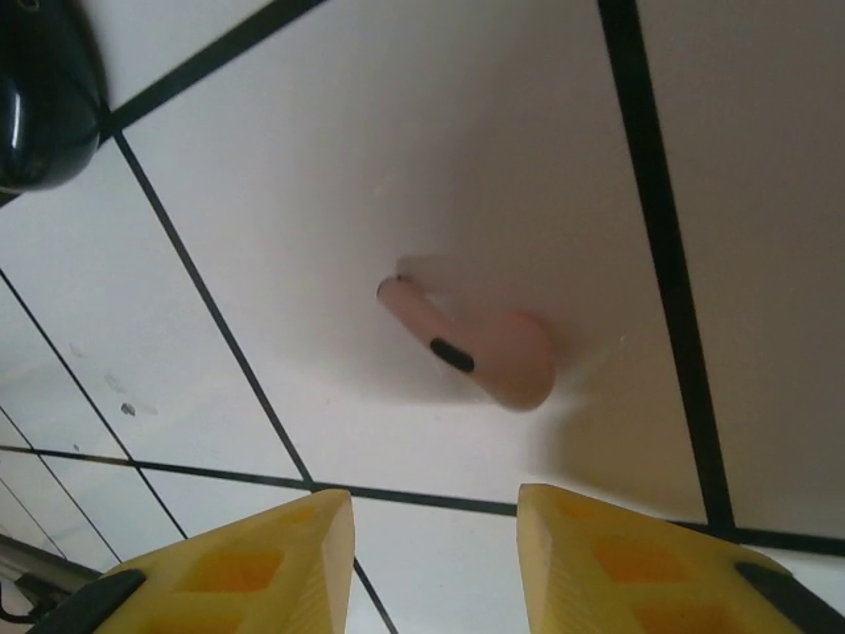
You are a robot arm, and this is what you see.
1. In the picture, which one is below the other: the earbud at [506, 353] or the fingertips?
The fingertips.
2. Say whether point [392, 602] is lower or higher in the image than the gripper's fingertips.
Lower.
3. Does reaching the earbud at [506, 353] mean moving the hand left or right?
Right.
